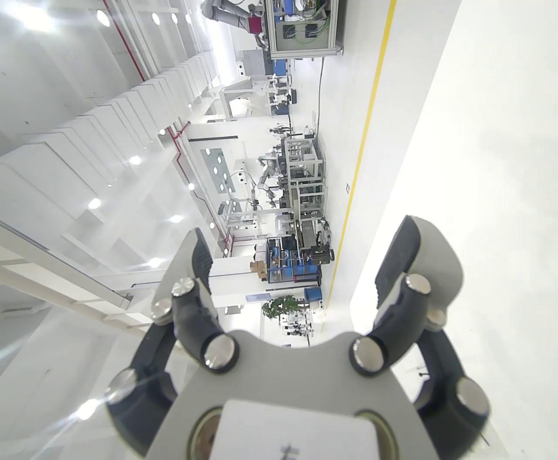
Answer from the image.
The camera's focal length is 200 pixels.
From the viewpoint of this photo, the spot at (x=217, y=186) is 795.5 cm away.
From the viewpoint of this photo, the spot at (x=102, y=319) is 414.2 cm away.
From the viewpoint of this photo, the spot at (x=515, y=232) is 19.7 cm away.
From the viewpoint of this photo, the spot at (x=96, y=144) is 348.4 cm away.
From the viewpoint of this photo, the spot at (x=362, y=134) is 219.1 cm away.
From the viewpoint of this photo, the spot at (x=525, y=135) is 18.6 cm away.
